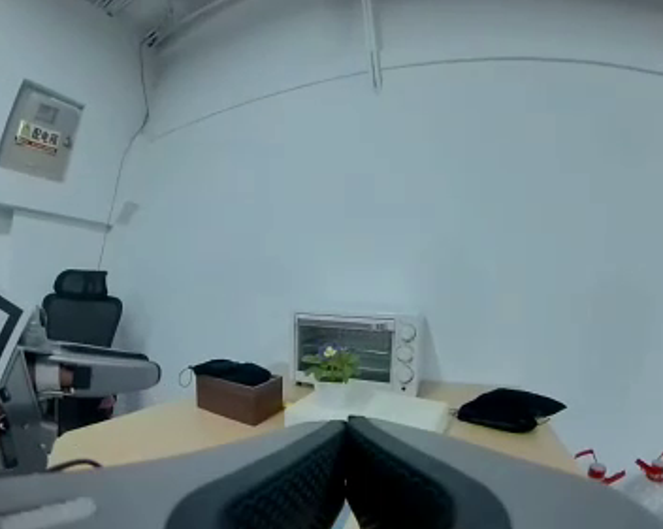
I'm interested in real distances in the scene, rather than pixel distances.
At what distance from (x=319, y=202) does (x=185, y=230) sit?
0.833 meters

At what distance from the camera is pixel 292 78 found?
1382mm

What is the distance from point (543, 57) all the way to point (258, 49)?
5.009 feet

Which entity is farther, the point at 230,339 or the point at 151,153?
the point at 151,153

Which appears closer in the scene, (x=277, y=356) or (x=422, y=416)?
(x=422, y=416)

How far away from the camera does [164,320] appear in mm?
1535

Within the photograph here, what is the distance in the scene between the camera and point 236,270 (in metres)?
1.363

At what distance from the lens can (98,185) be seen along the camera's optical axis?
1590 mm

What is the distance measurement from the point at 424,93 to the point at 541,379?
1.245m

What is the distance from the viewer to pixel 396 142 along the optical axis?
113.6cm

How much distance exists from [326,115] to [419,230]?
2.315ft

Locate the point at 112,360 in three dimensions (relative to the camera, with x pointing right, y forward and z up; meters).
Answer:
(-0.193, 0.208, -0.080)

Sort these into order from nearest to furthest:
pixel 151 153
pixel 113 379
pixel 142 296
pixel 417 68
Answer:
1. pixel 113 379
2. pixel 417 68
3. pixel 142 296
4. pixel 151 153

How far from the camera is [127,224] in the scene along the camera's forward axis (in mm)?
1773

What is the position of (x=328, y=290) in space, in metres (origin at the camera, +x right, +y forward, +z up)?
(-0.012, 1.173, -0.109)

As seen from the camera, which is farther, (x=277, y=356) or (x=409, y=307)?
(x=277, y=356)

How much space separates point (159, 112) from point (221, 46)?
25.30 inches

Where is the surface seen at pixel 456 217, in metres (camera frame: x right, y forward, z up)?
(0.469, 1.016, 0.182)

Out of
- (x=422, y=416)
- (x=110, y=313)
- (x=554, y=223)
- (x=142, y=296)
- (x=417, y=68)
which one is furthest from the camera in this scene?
(x=142, y=296)

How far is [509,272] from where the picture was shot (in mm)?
923

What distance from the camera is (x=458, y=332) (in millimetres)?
967

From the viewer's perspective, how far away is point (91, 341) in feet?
4.114

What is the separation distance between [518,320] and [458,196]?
0.513m
